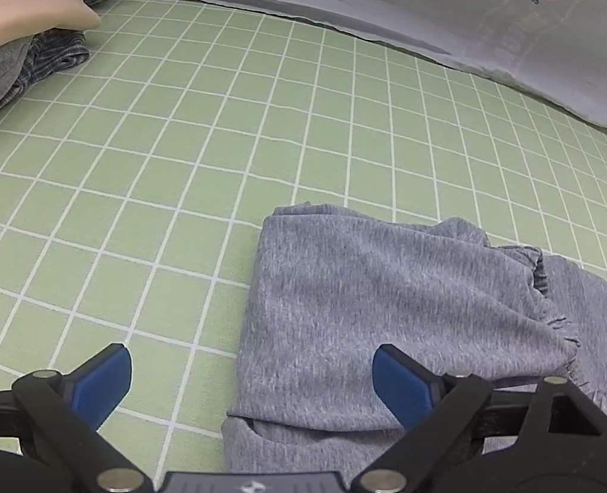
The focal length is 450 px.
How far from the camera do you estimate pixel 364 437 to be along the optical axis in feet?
0.654

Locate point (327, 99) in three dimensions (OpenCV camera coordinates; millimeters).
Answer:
(25, -141, 415)

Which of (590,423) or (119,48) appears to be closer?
(590,423)

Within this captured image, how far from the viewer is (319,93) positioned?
0.420 meters

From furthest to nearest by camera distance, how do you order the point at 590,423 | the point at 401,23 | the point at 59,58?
1. the point at 401,23
2. the point at 59,58
3. the point at 590,423

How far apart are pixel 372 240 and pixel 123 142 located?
21.5cm

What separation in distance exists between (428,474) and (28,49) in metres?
0.440

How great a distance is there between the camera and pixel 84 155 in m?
0.317

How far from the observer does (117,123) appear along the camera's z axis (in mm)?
345

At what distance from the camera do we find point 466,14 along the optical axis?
48.8 centimetres

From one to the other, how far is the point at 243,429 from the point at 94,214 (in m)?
0.189

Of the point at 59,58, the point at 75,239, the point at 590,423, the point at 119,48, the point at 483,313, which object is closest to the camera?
the point at 590,423

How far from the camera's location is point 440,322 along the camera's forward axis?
241 mm

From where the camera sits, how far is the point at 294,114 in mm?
391

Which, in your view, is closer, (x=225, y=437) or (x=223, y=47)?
(x=225, y=437)

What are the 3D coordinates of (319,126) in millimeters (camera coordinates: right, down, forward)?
(16, -107, 388)

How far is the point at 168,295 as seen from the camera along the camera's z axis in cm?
26.4

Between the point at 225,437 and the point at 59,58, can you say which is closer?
the point at 225,437

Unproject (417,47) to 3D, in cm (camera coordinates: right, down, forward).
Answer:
(15.0, -25.1, 51.7)

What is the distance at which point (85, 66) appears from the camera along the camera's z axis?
389 mm

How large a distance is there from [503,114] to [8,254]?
0.519 metres

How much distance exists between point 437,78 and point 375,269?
13.56 inches

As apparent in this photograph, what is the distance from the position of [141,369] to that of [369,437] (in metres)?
0.130
